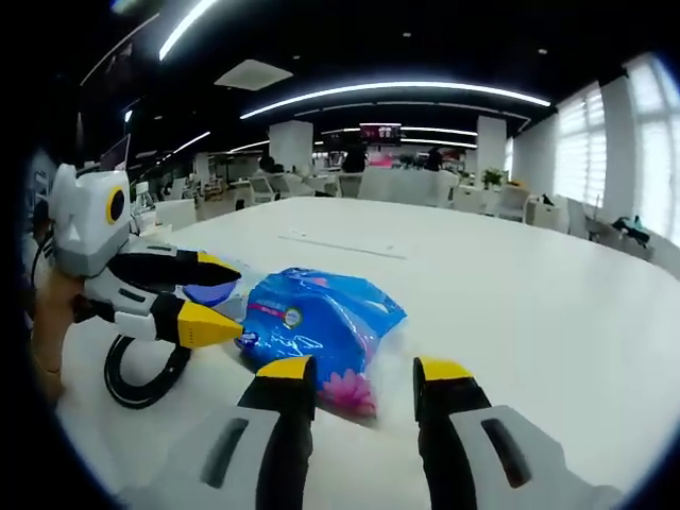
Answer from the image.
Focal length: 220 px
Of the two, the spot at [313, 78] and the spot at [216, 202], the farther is the spot at [216, 202].
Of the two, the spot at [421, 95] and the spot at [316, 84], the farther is the spot at [421, 95].
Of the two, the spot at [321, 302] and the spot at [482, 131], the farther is the spot at [482, 131].
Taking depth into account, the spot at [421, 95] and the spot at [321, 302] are 5.45 meters apart.
